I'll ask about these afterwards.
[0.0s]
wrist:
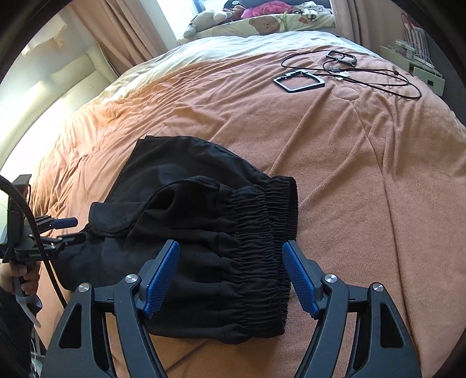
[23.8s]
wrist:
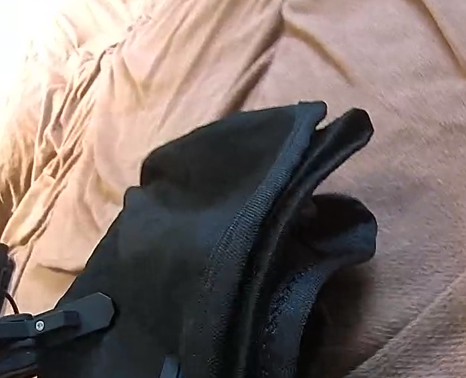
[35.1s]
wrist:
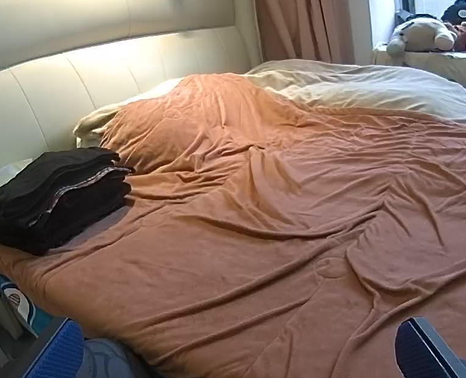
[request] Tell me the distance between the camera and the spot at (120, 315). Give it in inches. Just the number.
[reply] 19.3
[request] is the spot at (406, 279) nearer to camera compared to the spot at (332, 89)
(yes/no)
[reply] Yes
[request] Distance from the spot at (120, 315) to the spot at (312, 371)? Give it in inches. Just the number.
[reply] 10.7
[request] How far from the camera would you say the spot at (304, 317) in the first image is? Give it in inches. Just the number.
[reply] 4.6
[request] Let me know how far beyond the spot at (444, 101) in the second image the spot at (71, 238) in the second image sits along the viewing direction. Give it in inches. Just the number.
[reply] 7.5
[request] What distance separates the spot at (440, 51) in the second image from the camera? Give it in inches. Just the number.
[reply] 6.2
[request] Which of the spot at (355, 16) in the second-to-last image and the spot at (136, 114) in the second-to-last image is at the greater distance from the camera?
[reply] spot at (136, 114) in the second-to-last image
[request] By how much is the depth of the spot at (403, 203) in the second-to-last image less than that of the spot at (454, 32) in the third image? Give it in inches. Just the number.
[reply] 58.1
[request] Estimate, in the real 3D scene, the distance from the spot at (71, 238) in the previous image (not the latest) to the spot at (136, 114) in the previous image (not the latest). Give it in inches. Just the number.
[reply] 4.7
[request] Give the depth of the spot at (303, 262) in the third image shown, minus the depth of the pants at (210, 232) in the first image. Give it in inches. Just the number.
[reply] 16.1
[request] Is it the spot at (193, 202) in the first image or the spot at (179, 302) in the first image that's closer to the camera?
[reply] spot at (179, 302) in the first image
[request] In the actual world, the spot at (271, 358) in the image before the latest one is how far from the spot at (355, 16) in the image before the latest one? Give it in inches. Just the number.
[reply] 7.6
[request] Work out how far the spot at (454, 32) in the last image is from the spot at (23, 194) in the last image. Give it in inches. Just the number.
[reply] 79.4
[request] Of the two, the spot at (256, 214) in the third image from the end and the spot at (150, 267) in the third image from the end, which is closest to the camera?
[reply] spot at (150, 267) in the third image from the end
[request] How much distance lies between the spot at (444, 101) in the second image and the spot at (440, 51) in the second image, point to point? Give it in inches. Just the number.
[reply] 1.1
